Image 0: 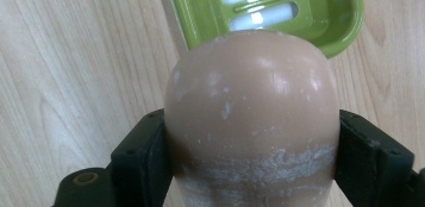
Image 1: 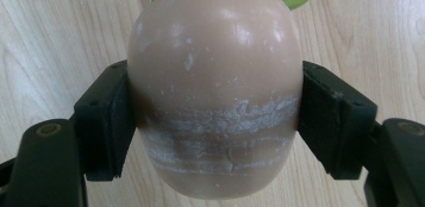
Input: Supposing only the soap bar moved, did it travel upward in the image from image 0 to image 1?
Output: yes
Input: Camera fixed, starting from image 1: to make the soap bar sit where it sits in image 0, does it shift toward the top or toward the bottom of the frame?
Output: toward the bottom
